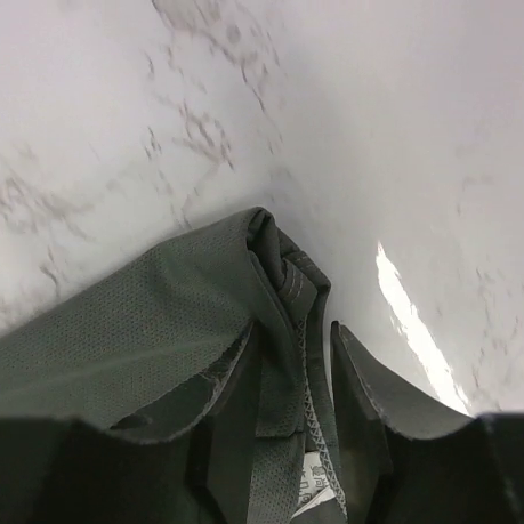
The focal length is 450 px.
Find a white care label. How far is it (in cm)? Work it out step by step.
Position in the image: (316, 491)
Endpoints: (300, 483), (331, 489)
Span in pixels = √((331 − 300)² + (489 − 483)²) = 32 px
Actual span ≈ 1.2 cm
Distance = focal length × actual span ÷ span in pixels = 450 × 1.2 ÷ 32 = 16.9 cm
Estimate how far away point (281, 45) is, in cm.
13.6
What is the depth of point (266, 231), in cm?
13.9
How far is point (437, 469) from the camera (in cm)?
4.6
